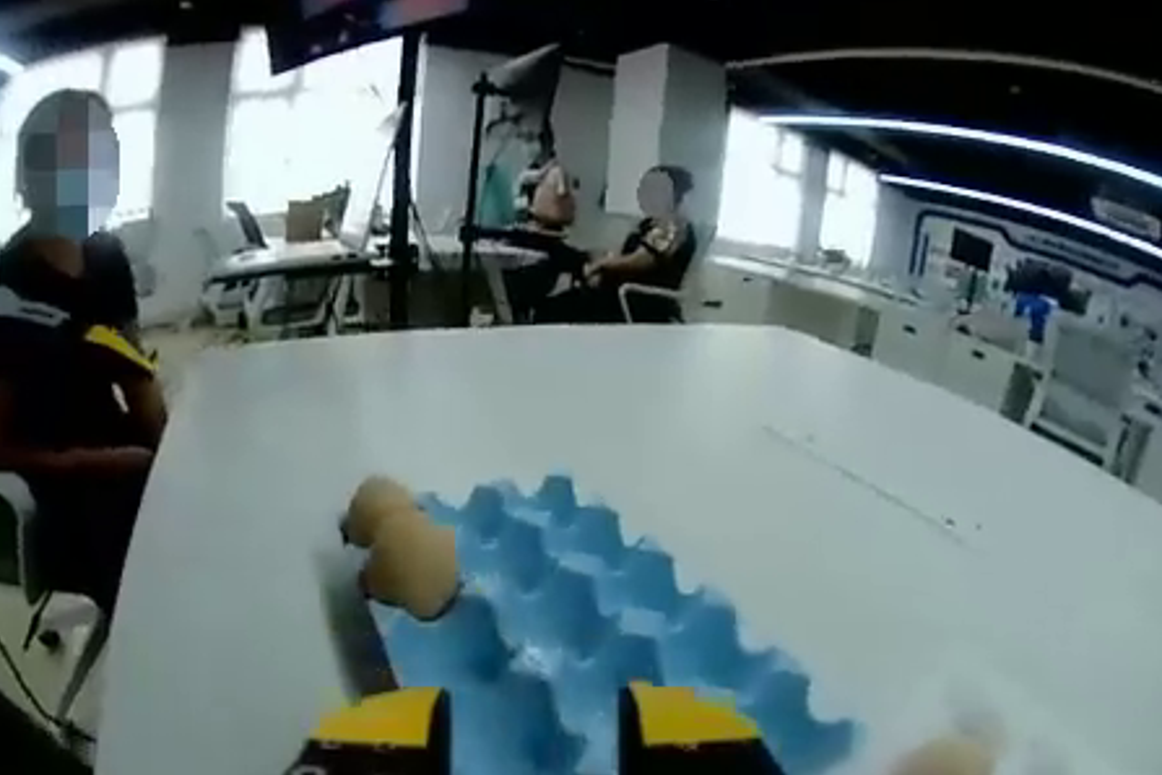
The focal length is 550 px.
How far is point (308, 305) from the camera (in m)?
2.086
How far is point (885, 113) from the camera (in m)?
3.868
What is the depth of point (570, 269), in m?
2.810
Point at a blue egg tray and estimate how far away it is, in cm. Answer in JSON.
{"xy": [565, 612], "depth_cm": 23.4}
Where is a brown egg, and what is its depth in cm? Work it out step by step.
Location: (380, 495)
Edge pixels: (343, 532), (402, 484)
Span in the image = √((402 - 343)² + (532 - 484)²) = 76 px
Real span ≈ 3.9 cm
Depth = focal length · real span / span in the image = 550 · 3.9 / 76 = 28.2 cm
